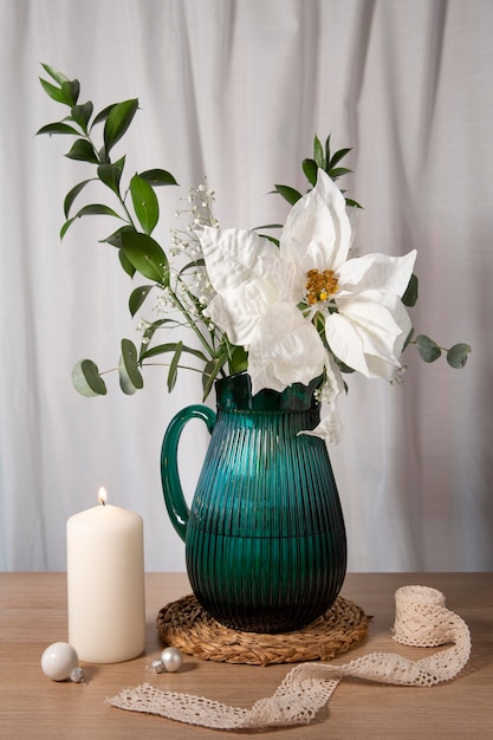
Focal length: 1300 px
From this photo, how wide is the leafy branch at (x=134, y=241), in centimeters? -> 14.0 cm.
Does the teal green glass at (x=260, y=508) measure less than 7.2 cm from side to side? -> No.
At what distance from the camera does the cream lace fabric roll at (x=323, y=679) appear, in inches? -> 44.6 in.
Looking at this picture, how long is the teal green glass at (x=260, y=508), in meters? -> 0.237 m.
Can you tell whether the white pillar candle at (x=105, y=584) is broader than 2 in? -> Yes.
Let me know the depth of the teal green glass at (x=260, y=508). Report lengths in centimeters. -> 117.0 cm.
